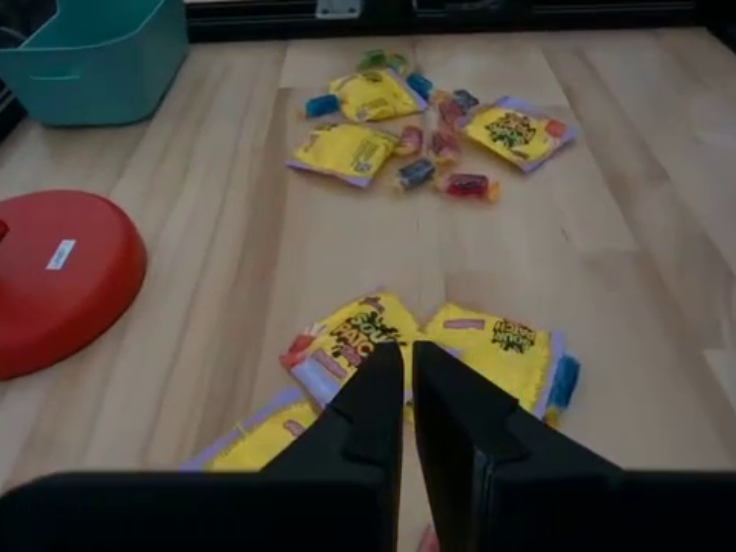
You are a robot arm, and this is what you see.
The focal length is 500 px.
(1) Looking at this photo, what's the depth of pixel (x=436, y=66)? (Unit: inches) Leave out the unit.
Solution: 20.6
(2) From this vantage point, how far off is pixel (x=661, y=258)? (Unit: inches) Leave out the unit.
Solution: 13.1
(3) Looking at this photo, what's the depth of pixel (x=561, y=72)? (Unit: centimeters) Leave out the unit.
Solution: 50.9
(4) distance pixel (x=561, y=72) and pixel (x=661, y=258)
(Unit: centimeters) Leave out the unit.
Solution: 26.3
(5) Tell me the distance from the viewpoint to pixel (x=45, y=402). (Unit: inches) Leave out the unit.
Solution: 10.5
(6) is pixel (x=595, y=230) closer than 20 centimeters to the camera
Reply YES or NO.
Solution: NO
